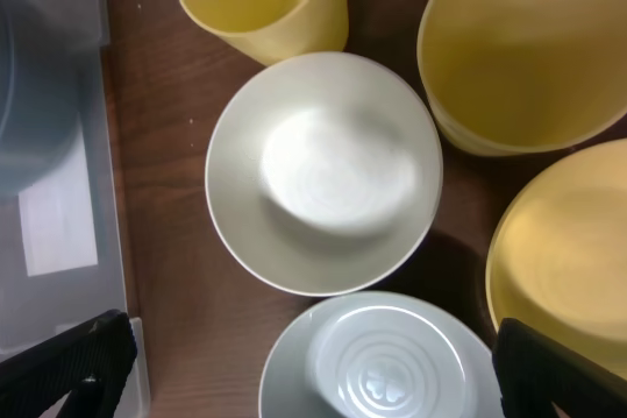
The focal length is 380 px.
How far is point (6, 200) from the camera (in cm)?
29.7
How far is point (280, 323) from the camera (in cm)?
23.6
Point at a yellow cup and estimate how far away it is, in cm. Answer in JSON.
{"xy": [277, 29], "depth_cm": 15.7}
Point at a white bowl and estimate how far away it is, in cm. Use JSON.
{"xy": [320, 231], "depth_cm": 22.9}
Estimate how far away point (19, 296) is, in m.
0.293
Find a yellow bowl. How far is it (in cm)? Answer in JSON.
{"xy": [584, 275], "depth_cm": 18.9}
